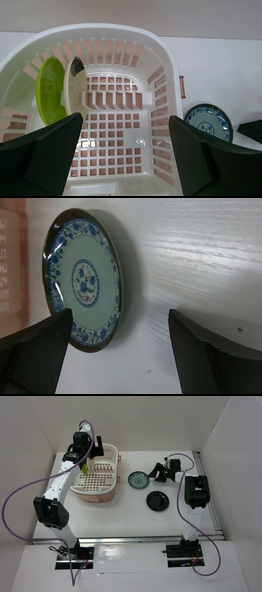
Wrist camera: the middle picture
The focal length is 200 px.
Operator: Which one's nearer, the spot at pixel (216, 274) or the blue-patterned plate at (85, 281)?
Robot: spot at pixel (216, 274)
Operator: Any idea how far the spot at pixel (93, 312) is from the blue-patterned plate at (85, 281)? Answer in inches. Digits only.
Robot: 1.4
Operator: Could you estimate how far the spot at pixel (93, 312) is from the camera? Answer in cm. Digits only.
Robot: 21.8
